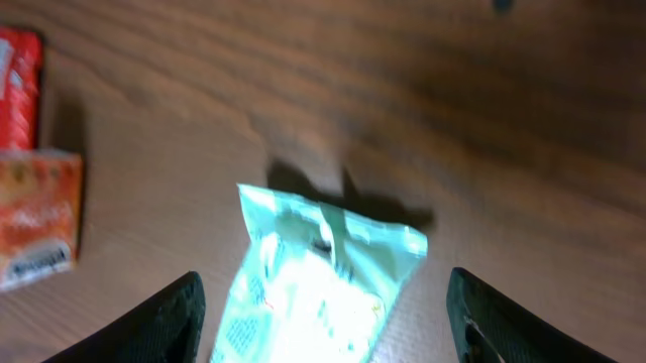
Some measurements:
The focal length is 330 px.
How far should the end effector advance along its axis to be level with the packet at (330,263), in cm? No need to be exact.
3 cm.

